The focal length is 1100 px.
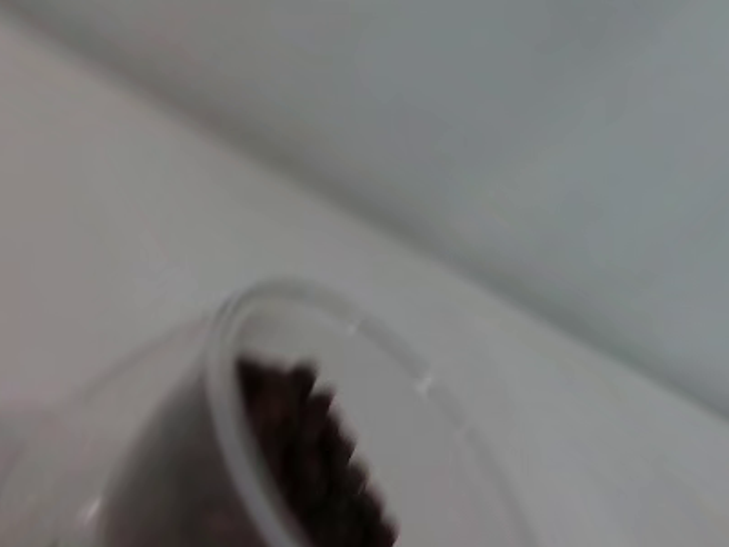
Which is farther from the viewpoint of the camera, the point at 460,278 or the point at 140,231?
the point at 460,278

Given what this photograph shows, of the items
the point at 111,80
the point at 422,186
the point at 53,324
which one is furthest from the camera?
the point at 422,186

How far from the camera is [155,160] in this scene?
0.391 m

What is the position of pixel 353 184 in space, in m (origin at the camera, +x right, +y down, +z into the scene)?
(-0.005, -0.042, 0.518)

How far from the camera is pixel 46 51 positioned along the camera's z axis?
37.9cm

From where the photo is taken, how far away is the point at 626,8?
0.497 metres

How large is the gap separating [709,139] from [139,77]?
0.316 metres

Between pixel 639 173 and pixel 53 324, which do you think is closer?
pixel 53 324

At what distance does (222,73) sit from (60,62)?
79 mm

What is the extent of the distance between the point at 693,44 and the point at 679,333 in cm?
25.2

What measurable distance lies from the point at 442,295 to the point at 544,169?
88 millimetres

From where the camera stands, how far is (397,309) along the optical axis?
1.564ft

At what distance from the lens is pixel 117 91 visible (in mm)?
402

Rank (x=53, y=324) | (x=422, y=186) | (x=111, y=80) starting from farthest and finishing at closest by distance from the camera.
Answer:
1. (x=422, y=186)
2. (x=111, y=80)
3. (x=53, y=324)

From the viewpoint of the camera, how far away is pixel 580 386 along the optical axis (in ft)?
1.980

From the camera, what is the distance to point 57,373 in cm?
27.9

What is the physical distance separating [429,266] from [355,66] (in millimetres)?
120

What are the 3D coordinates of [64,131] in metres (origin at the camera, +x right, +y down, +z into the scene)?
(-0.095, -0.045, 0.356)

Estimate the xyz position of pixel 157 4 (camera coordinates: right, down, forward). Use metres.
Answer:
(-0.077, -0.100, 0.413)

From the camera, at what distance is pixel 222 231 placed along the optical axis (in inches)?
15.64

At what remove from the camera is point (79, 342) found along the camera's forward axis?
29.2cm

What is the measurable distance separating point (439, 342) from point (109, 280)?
200mm
